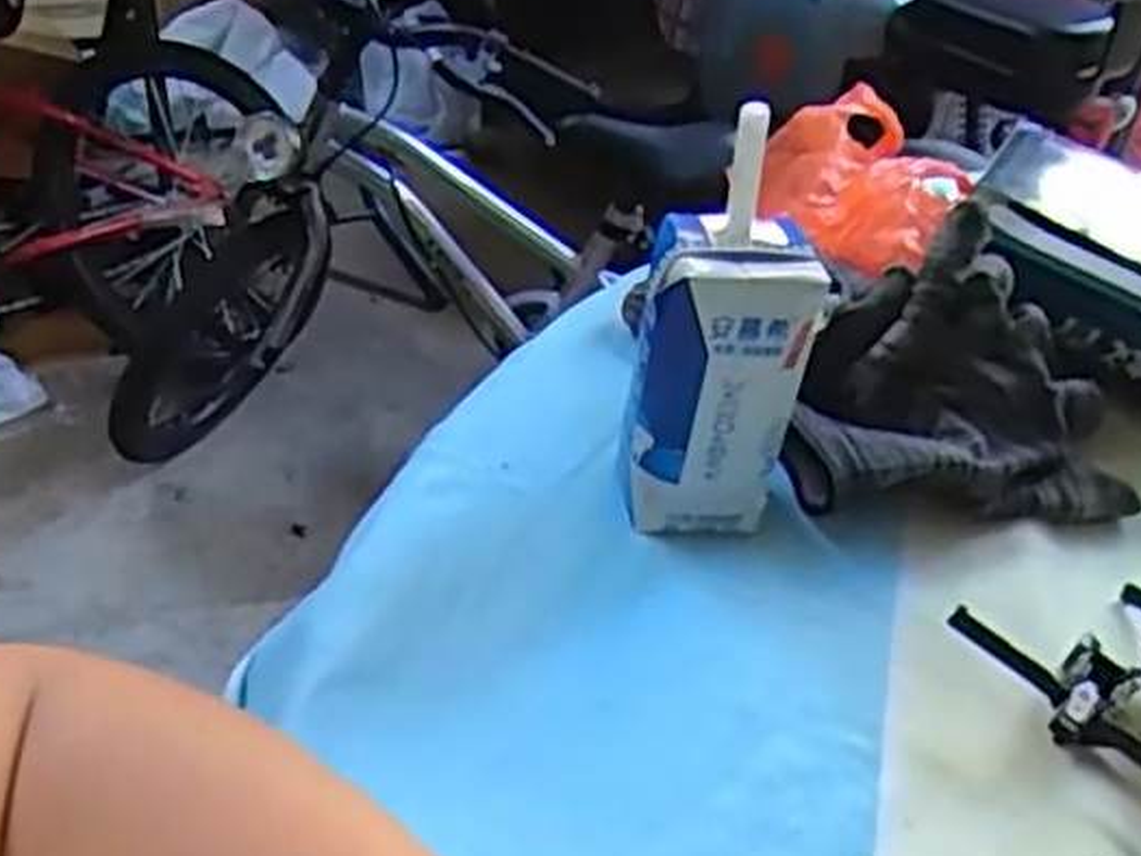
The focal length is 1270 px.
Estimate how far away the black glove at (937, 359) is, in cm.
45.8
